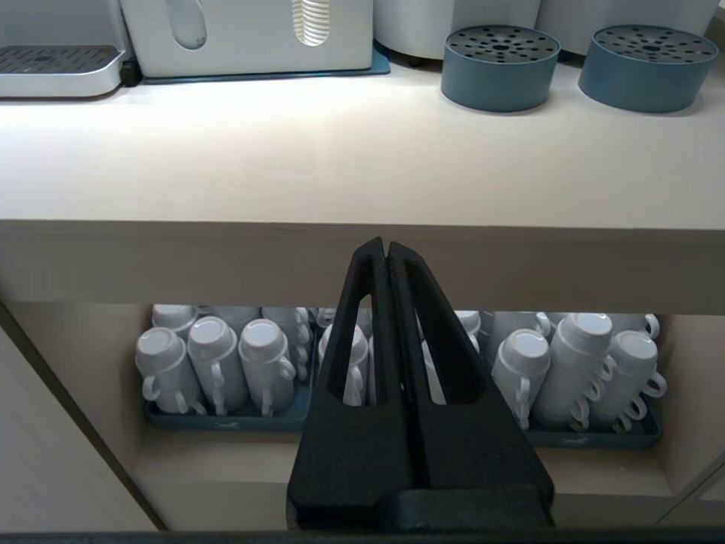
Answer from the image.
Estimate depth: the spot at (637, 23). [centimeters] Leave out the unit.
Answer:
57.7
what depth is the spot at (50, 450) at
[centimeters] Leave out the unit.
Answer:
64.6
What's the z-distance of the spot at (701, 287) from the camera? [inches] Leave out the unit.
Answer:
16.5
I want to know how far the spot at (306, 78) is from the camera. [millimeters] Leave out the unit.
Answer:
596
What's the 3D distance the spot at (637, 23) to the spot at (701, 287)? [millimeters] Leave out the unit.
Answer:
338
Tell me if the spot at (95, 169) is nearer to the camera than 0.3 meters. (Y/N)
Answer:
N
